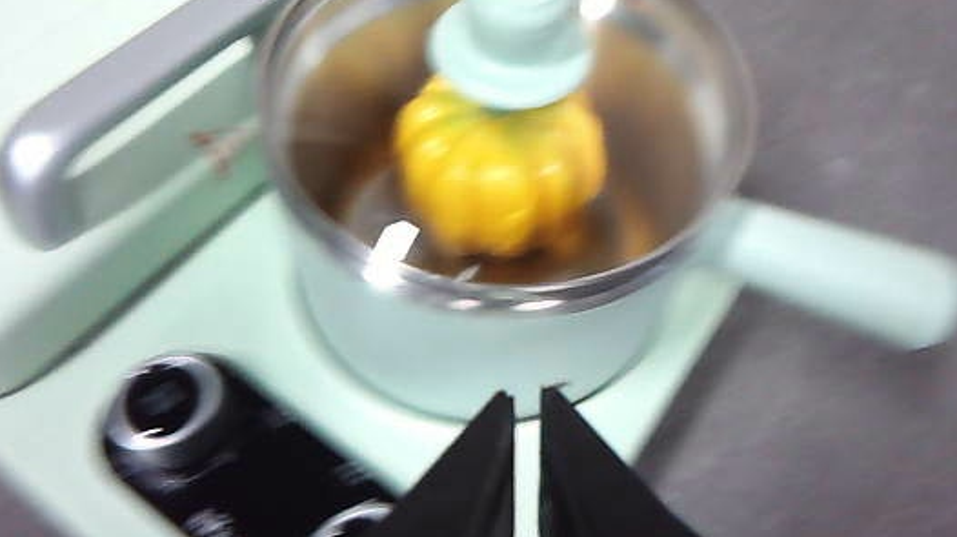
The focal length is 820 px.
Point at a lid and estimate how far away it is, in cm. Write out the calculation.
Pixel: (515, 97)
Endpoints: (262, 116), (752, 116)
Size in pixels = 752 - 262 = 490 px
Physical size ~ 15.4 cm
Distance from the camera = focal length * physical size / size in pixels = 820 * 15.4 / 490 = 25.8 cm
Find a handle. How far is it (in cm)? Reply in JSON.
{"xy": [231, 10], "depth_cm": 29.8}
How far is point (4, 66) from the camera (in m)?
0.322
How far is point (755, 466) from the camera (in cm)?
34.7
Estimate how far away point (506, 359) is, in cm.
25.2
